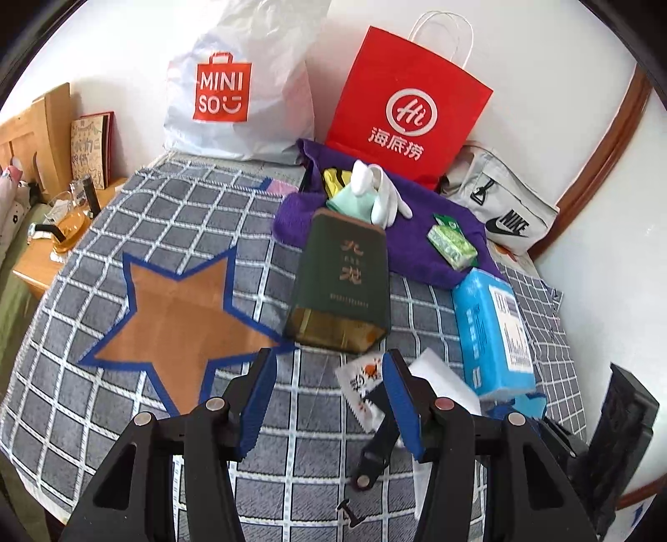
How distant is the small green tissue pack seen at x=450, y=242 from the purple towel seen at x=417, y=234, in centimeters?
approximately 5.5 cm
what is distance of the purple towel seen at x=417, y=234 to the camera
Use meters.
approximately 0.380 m
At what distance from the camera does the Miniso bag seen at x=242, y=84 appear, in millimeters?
approximately 227 mm
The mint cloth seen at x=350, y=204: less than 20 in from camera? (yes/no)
yes
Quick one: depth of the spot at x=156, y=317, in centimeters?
approximately 18.8 cm
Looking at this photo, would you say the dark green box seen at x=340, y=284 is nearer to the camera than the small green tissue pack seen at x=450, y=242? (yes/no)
yes
